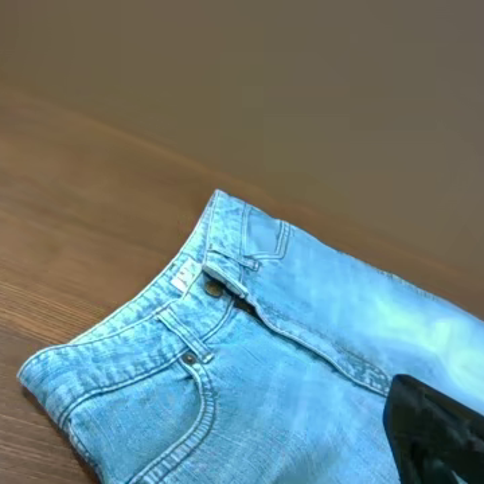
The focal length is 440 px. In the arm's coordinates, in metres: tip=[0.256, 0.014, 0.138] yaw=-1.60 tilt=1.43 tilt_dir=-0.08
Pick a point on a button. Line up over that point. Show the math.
Button: pixel (214, 289)
Going straight down, the gripper lands: below the image
Offset right in the image ≈ 0.084 m
Offset up in the image ≈ 0.217 m
Image right, in the arm's axes = (cos(yaw), sin(yaw)) = (cos(-1.60), sin(-1.60)) = (-0.029, -1.000)
Image up, in the arm's axes = (-sin(yaw), cos(yaw)) = (1.000, -0.029)
Move = offset right × image right + offset up × image up = 0.084 × (-0.029, -1.000) + 0.217 × (1.000, -0.029) = (0.215, -0.090) m
New position = tip + move = (0.256, 0.014) + (0.215, -0.090) = (0.471, -0.076) m
Distance to move = √(0.215² + (-0.090)²) = 0.233 m
Already lined up (within 0.02 m)? 0.233 ≥ 0.02, so no
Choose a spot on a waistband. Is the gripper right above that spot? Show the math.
Waistband: pixel (160, 327)
Going straight down, the gripper lands: below the image
Offset right in the image ≈ 0.042 m
Offset up in the image ≈ 0.169 m
Image right, in the arm's axes = (cos(yaw), sin(yaw)) = (cos(-1.60), sin(-1.60)) = (-0.029, -1.000)
Image up, in the arm's axes = (-sin(yaw), cos(yaw)) = (1.000, -0.029)
Move = offset right × image right + offset up × image up = 0.042 × (-0.029, -1.000) + 0.169 × (1.000, -0.029) = (0.168, -0.047) m
New position = tip + move = (0.256, 0.014) + (0.168, -0.047) = (0.424, -0.033) m
Distance to move = √(0.168² + (-0.047)²) = 0.174 m
Lined up (within 0.02 m)? 0.174 ≥ 0.02, so no
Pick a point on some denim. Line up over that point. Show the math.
Denim: pixel (209, 390)
Going straight down, the gripper lands: below the image
Offset right in the image ≈ 0.078 m
Offset up in the image ≈ 0.124 m
Image right, in the arm's axes = (cos(yaw), sin(yaw)) = (cos(-1.60), sin(-1.60)) = (-0.029, -1.000)
Image up, in the arm's axes = (-sin(yaw), cos(yaw)) = (1.000, -0.029)
Move = offset right × image right + offset up × image up = 0.078 × (-0.029, -1.000) + 0.124 × (1.000, -0.029) = (0.122, -0.082) m
New position = tip + move = (0.256, 0.014) + (0.122, -0.082) = (0.378, -0.068) m
Distance to move = √(0.122² + (-0.082)²) = 0.147 m
Already lined up (within 0.02 m)? 0.147 ≥ 0.02, so no
